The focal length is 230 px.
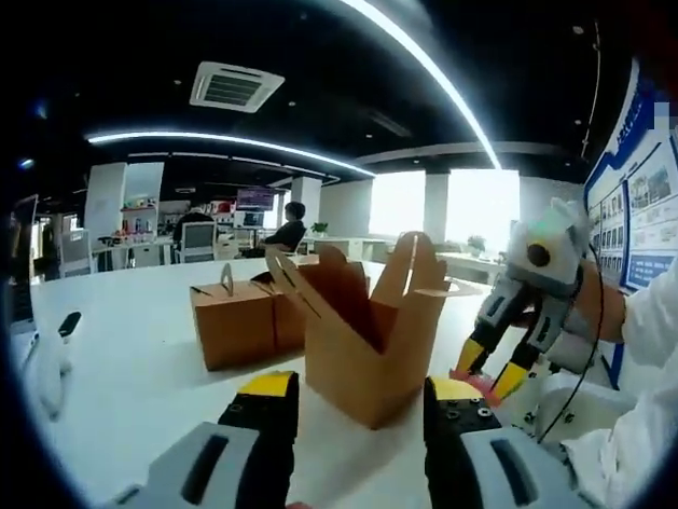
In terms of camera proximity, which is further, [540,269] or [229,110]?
[229,110]

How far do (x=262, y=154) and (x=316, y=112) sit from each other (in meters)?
2.048

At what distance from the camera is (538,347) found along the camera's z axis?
0.399ft

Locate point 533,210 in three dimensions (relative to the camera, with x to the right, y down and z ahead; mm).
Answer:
(3566, -909, 3040)

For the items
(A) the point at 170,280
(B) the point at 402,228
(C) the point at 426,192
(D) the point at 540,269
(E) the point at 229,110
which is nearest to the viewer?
(D) the point at 540,269

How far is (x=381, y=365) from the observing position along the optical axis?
141 mm

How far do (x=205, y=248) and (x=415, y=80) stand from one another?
3069 millimetres

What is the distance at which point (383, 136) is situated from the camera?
3589 mm

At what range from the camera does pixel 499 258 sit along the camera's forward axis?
6.716 ft

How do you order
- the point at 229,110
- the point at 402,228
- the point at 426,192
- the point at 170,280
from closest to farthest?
the point at 170,280 < the point at 229,110 < the point at 426,192 < the point at 402,228

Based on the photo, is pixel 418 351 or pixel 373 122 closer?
pixel 418 351

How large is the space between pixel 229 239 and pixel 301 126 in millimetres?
2077

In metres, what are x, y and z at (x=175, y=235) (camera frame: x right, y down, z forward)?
(-1.962, -0.264, 2.203)

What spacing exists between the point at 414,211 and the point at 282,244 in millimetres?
3316

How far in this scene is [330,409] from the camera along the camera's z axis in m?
0.180

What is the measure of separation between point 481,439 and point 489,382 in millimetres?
127

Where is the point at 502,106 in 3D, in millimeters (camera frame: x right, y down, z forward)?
(1988, -1942, 1843)

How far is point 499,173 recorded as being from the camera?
340.0cm

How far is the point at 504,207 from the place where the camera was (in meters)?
3.395

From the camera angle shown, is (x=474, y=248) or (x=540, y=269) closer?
(x=540, y=269)

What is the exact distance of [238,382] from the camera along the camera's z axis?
204mm

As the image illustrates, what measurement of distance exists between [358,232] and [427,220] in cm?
178.1

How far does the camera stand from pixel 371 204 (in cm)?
546.3
